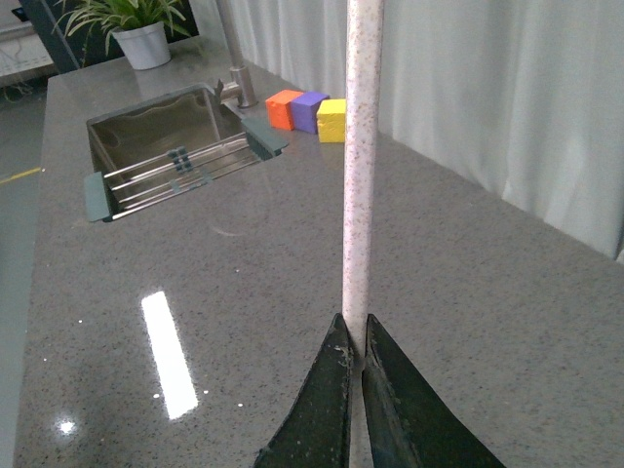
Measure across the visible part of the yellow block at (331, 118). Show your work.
Actual span ≈ 7.9 cm
Edges: (331, 99), (331, 141)
Span in pixels = 141 - 99 = 42 px
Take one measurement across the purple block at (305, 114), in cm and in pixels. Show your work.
Actual span ≈ 7.8 cm
Edges: (301, 129), (312, 91)
Span in pixels = sqrt((312 - 301)^2 + (129 - 91)^2) = 40 px
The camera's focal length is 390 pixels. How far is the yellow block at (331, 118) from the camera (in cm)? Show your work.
Distance from the camera = focal length * actual span / span in pixels = 390 * 7.9 / 42 = 73.4 cm
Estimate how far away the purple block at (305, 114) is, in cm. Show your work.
Distance from the camera = focal length * actual span / span in pixels = 390 * 7.8 / 40 = 76.0 cm
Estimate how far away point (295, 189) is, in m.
0.65
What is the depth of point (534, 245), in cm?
46.7
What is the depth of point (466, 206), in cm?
54.2
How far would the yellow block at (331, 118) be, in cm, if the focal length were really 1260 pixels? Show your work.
Distance from the camera = focal length * actual span / span in pixels = 1260 * 7.9 / 42 = 237.0 cm
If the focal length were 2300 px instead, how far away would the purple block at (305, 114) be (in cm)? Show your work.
Distance from the camera = focal length * actual span / span in pixels = 2300 * 7.8 / 40 = 448.5 cm
